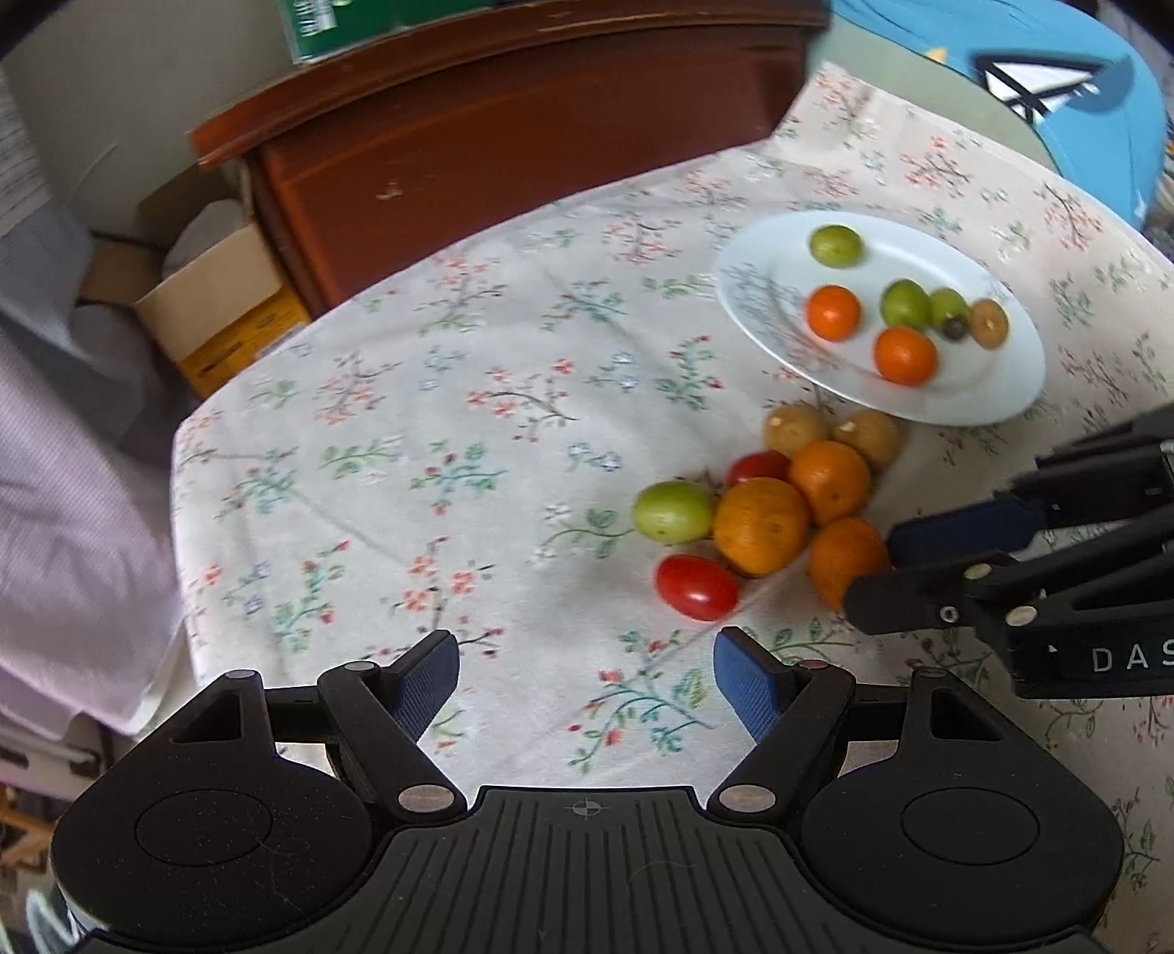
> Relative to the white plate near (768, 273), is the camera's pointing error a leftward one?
yes
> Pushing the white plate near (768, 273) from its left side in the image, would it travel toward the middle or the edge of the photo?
the edge
